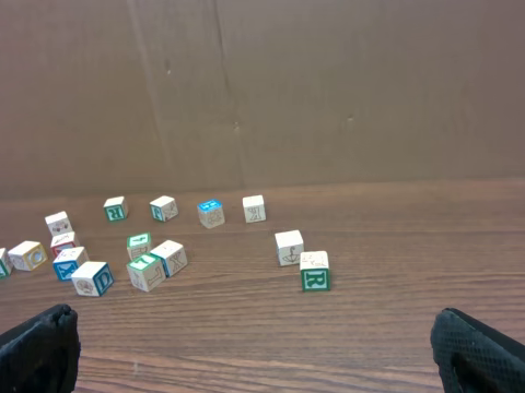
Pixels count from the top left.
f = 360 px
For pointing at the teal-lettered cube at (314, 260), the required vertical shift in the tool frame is down.
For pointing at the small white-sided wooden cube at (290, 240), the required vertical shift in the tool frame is down.
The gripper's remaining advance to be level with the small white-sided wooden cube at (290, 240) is 0.288 m.
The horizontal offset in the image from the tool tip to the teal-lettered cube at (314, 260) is 0.052 m right.
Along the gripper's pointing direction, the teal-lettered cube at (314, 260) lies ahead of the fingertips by 0.243 m.
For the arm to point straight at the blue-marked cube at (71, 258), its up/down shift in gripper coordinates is 0.190 m down.
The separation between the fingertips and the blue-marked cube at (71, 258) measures 0.435 m.
